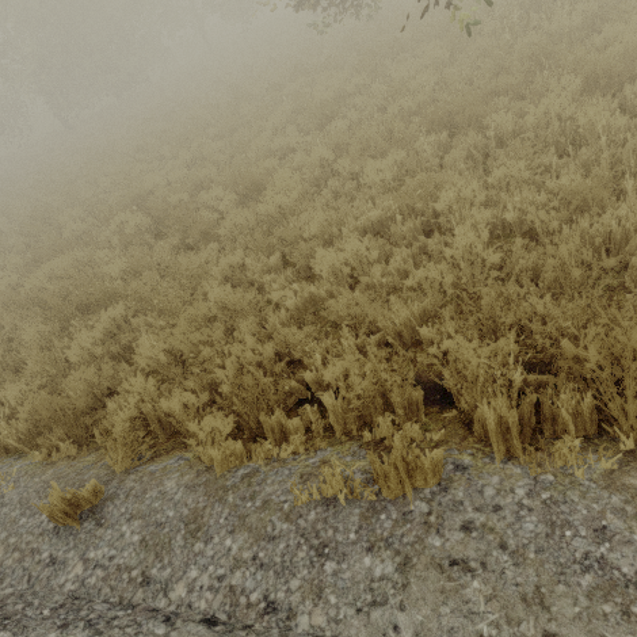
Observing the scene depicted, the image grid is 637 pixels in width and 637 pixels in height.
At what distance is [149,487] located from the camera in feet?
11.7

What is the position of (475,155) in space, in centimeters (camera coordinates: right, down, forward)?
(229, -237, 634)

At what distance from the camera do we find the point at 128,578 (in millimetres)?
2976

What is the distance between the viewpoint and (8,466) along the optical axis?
15.7 feet

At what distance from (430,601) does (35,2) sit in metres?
33.0

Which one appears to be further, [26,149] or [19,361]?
[26,149]

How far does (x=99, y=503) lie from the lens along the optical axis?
3639mm

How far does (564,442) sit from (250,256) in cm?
492

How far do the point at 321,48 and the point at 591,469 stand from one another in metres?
18.4

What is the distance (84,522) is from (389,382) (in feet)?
8.95

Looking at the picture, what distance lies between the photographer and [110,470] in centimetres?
403

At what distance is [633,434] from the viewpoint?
2.56 metres

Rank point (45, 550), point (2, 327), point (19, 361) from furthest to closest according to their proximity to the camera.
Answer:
1. point (2, 327)
2. point (19, 361)
3. point (45, 550)

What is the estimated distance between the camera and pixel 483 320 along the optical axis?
146 inches

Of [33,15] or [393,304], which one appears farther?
[33,15]

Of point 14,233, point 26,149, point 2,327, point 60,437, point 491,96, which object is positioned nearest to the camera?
point 60,437

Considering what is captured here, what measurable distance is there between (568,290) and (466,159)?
11.6 ft

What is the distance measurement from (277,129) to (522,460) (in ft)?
34.8

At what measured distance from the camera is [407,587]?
224cm

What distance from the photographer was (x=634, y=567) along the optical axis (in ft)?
6.31

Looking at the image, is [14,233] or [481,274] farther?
[14,233]

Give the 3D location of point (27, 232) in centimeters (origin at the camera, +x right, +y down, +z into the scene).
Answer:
(-804, -236, 1253)

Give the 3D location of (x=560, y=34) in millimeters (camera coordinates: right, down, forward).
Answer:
(4666, -5435, 8393)
